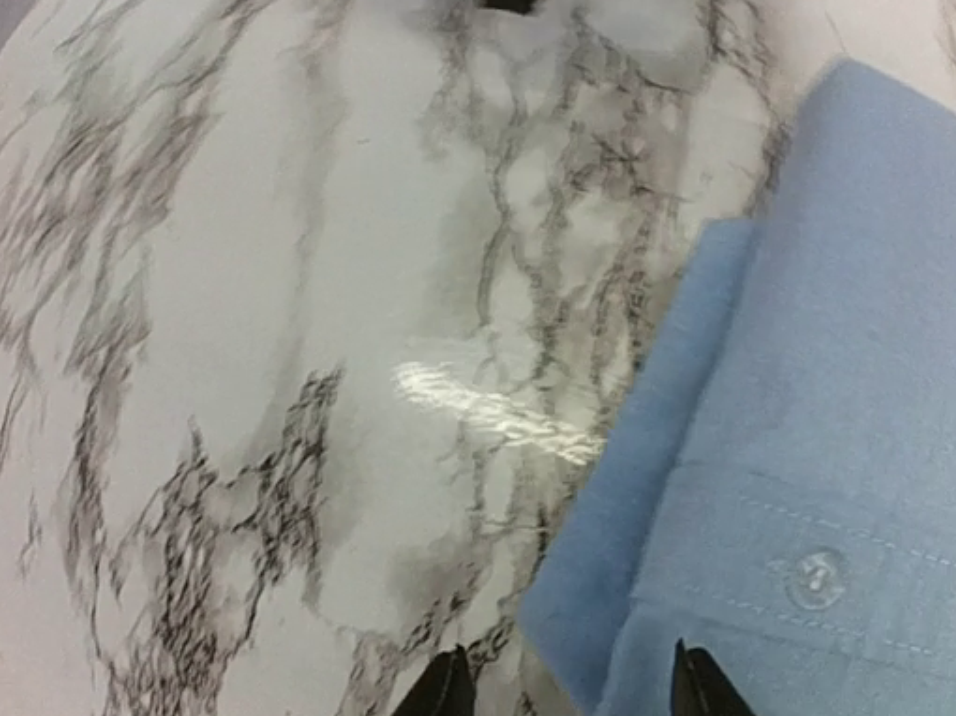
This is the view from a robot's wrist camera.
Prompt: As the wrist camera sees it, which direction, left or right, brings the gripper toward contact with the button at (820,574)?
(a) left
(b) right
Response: (b) right

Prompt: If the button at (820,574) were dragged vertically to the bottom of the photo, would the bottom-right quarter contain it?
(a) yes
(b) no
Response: (a) yes

